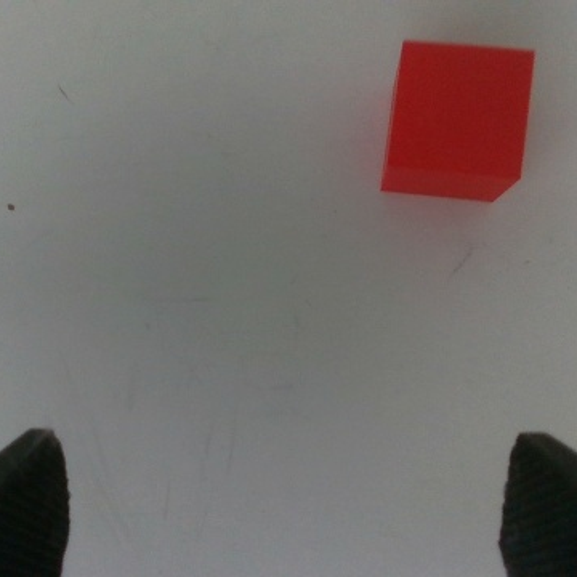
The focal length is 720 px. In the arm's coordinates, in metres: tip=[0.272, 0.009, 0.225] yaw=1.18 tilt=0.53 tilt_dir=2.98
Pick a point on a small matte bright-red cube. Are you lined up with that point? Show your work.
Small matte bright-red cube: at (462, 95)
Going straight down, the gripper lands at: (320, 441)
Gap right in the image ≈ 0.056 m
Gap up in the image ≈ 0.129 m
Image right, in the arm's axes = (cos(yaw), sin(yaw)) = (cos(1.18), sin(1.18)) = (0.381, 0.925)
Image up, in the arm's axes = (-sin(yaw), cos(yaw)) = (-0.925, 0.381)
Move = gap right · image right + gap up · image up = 0.056 · (0.381, 0.925) + 0.129 · (-0.925, 0.381) = (-0.098, 0.101) m
Goal = tip + move = (0.272, 0.009) + (-0.098, 0.101) = (0.174, 0.110) m
Distance to move = √((-0.098)² + 0.101²) = 0.141 m
Lined up (within 0.02 m)? 0.141 ≥ 0.02, so no
